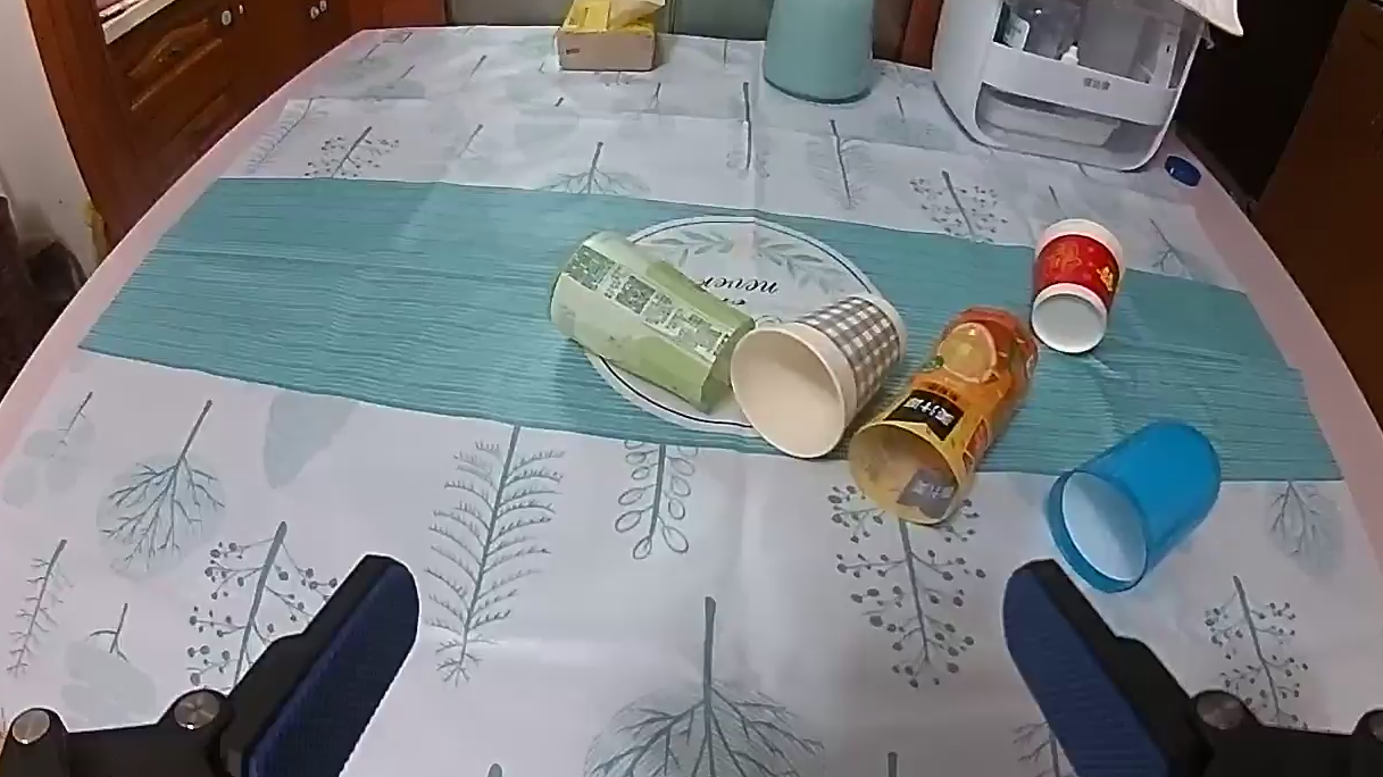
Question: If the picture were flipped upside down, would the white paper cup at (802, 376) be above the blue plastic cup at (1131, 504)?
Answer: No

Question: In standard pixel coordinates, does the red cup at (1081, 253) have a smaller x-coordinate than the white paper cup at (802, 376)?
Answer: No

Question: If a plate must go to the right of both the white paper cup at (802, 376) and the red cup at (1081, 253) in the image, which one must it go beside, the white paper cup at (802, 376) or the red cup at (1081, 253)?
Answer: The red cup

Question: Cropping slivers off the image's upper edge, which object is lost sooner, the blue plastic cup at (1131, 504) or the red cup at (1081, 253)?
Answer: The red cup

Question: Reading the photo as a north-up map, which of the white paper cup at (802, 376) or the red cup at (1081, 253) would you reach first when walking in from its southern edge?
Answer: The white paper cup

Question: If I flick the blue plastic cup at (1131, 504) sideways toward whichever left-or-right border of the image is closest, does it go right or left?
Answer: Right

